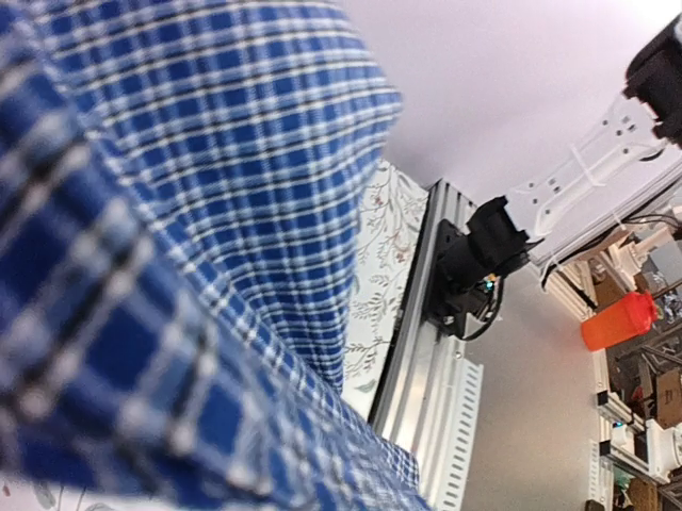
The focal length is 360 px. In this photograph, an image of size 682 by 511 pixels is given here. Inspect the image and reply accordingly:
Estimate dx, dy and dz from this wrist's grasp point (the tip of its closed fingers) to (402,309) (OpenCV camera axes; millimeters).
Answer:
(77, 18, 330)

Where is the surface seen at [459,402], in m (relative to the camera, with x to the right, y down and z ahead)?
(0.145, 0.180, 0.389)

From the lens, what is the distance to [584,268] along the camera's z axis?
33.65 inches

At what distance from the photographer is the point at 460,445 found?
1.170 feet

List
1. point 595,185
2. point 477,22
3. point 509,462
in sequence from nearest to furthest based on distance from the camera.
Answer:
1. point 595,185
2. point 509,462
3. point 477,22

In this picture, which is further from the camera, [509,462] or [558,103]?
[558,103]

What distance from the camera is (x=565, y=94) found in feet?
1.532

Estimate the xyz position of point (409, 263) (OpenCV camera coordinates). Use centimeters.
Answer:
(9.5, 1.7, 47.4)

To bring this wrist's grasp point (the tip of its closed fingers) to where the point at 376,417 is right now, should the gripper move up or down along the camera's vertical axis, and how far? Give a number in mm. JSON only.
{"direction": "down", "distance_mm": 113}

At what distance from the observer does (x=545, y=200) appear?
0.342m

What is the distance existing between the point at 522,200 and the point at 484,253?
8.9 centimetres

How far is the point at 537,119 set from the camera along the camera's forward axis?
51.1 cm

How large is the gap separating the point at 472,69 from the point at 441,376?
447 mm

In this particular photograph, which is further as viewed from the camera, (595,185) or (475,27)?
(475,27)

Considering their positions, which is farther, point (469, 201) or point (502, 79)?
point (469, 201)

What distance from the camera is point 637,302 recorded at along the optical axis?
21.85 inches

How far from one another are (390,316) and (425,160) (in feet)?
1.100

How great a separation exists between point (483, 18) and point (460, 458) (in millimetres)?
585

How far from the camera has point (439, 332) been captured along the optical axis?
43.2 centimetres

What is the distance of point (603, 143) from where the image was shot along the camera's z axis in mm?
275

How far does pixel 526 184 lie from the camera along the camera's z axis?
36.0 centimetres

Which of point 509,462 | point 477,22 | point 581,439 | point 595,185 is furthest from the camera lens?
point 581,439

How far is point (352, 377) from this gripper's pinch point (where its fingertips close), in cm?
25.8

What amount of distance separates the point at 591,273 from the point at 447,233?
694 mm

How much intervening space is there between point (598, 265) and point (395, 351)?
1.005 m

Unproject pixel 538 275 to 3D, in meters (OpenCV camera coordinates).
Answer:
(0.407, 0.049, 0.659)
